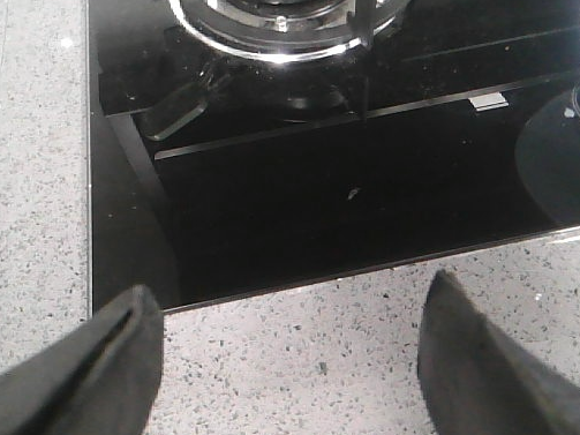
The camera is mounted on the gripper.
How far away does the surface at (406, 323) sit from the point where this was shot? Answer in a sentence.
The estimated depth of the surface at (406, 323) from the camera is 279 mm.

Of the two, the surface at (341, 77) and the surface at (226, 331), which is closest to the camera? Answer in a sentence.
Comparing how far the surface at (341, 77) and the surface at (226, 331) are from the camera, the nearer is the surface at (226, 331).

In this picture, how far from the camera is the surface at (260, 352)? Answer in a sentence.
The range from the camera to the surface at (260, 352) is 276 mm.

The surface at (341, 77) and the surface at (220, 224): distance? Answer in a sentence.
Taking depth into account, the surface at (341, 77) and the surface at (220, 224) are 127 mm apart.

